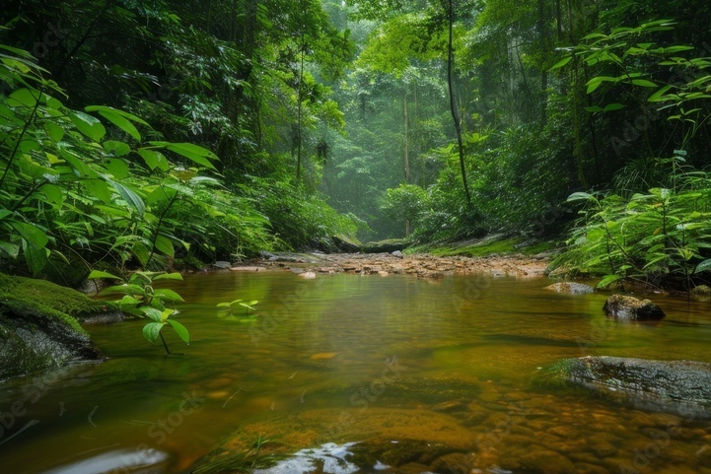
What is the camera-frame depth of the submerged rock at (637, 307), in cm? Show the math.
Edges: (603, 304), (664, 313)
Physical size across the line of sight ≈ 37.0 cm
Size in the image = √((664 − 603)² + (313 − 304)²) = 62 px
Focal length ≈ 410 px
Depth = focal length × physical size ÷ size in the image = 410 × 37.0 ÷ 62 = 244.7 cm
